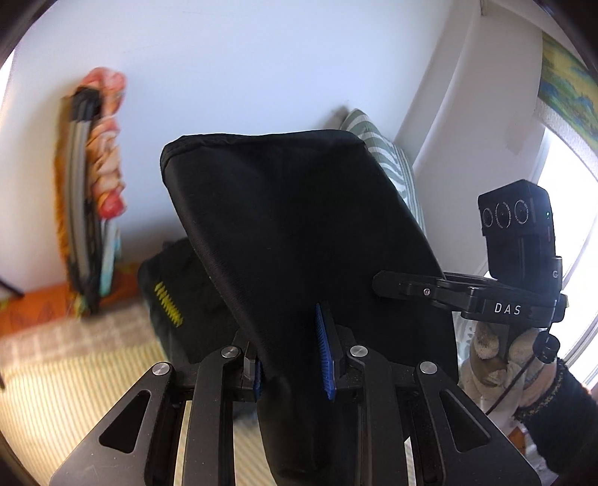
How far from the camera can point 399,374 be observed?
0.224ft

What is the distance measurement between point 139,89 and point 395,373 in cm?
35.6

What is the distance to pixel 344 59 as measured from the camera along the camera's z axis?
39.3cm

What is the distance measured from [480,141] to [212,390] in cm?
123.6

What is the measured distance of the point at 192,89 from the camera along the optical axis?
242 mm

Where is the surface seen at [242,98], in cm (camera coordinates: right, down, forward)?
(-8.7, -24.6, 31.3)

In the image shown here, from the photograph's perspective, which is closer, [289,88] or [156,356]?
[156,356]

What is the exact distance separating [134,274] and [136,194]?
0.139 m

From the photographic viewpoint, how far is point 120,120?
192mm

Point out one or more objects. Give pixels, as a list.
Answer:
- striped bed (56,392)

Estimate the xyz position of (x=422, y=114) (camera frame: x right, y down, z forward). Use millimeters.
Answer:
(579, -610, 803)

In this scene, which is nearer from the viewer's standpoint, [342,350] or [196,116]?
[342,350]

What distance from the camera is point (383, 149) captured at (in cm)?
53.0

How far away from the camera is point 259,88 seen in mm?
321

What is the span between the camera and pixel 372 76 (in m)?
0.500

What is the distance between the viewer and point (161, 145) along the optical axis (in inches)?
10.41

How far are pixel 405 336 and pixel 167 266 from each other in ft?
0.910

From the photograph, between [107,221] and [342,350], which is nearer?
[342,350]
